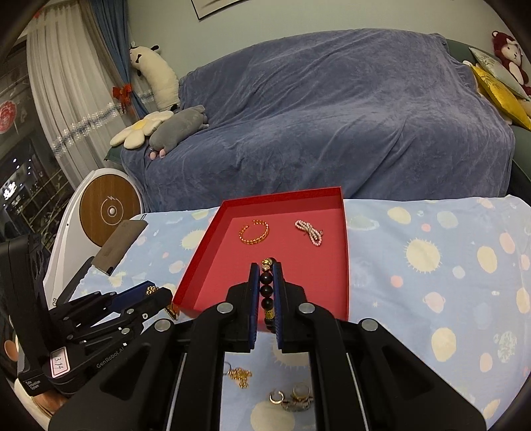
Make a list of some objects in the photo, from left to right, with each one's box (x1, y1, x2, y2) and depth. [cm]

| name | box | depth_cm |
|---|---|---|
| white plush toy | [130, 44, 180, 111] | 135.9 |
| gray plush toy | [149, 105, 208, 160] | 112.2 |
| red box | [173, 187, 349, 320] | 36.1 |
| gold chain jewelry | [224, 362, 253, 389] | 19.8 |
| white pearl bracelet | [295, 220, 323, 247] | 32.5 |

